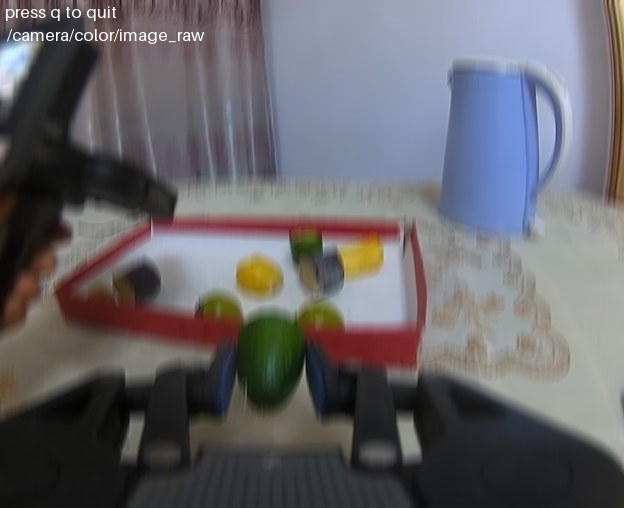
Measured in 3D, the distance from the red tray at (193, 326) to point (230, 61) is 130cm.
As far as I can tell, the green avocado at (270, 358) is 13cm from the camera.
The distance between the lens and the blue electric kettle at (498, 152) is 43cm.
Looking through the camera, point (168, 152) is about 115cm away.
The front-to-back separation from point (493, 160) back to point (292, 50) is 85cm.
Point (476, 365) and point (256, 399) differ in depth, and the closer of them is point (256, 399).
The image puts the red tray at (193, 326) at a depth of 25cm.
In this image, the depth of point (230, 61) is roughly 126cm.
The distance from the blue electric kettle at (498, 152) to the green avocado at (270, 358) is 43cm.
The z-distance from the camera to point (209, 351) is 26cm.
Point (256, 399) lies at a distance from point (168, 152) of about 119cm.
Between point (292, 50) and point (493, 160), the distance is 112cm.
